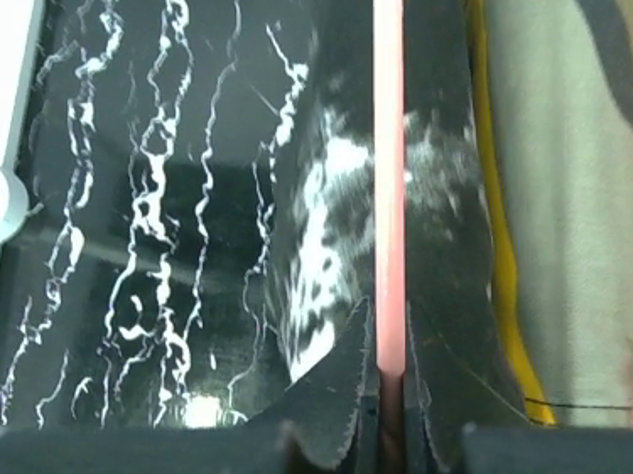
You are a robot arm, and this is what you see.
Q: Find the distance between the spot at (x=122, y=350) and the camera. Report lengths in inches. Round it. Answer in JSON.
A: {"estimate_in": 19}
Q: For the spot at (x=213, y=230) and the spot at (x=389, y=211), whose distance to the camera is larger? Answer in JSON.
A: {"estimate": "spot at (x=213, y=230)"}
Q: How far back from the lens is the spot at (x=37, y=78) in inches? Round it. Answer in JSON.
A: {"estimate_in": 21}
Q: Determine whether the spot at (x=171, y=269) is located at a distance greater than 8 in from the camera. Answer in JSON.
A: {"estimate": true}
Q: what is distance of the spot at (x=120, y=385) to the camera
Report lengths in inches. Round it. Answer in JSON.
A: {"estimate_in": 19}
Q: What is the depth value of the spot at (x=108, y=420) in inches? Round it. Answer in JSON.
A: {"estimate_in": 19}
